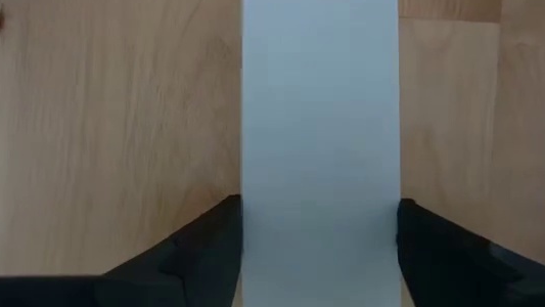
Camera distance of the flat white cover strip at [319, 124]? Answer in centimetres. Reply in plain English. Looking through the camera, the flat white cover strip at [319, 124] is about 10.5 cm away.
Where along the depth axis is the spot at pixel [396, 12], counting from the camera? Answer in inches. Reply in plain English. The camera sees the spot at pixel [396, 12] at a depth of 4.2 in.
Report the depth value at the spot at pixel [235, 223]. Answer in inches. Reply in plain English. Along the camera's viewing axis, the spot at pixel [235, 223] is 3.7 in out.
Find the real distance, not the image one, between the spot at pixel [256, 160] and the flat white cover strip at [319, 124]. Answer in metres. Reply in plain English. Going straight from the spot at pixel [256, 160] to the flat white cover strip at [319, 124] covers 0.023 m.
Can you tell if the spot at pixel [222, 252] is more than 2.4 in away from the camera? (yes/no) yes
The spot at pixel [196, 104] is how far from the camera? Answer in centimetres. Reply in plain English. The spot at pixel [196, 104] has a depth from the camera of 12.1 cm.
